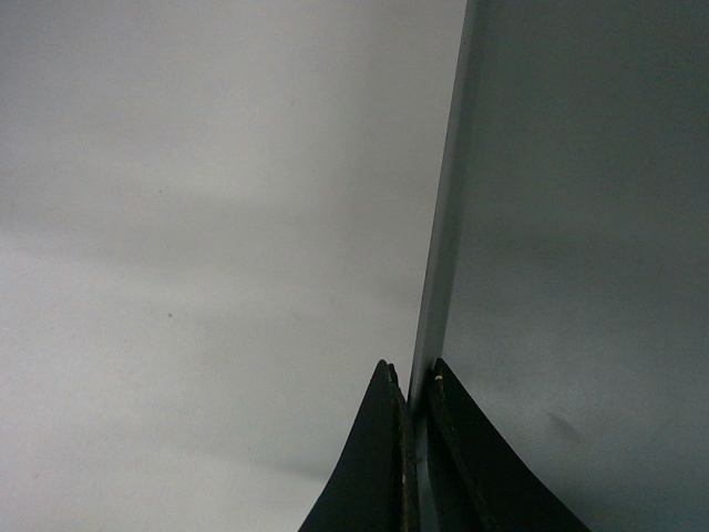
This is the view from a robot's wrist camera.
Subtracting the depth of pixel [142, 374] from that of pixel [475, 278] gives -7.4 cm.
